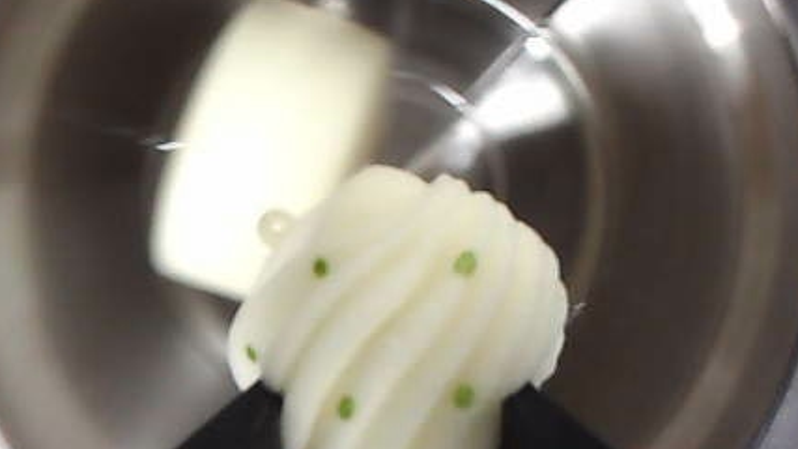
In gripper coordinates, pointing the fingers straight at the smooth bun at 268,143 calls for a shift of 0.9 inches left and 0.9 inches up.
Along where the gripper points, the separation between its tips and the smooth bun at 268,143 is 2.0 inches.
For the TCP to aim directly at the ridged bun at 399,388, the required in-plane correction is 0.0 inches right and 0.5 inches up.
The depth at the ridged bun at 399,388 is 4.1 inches.
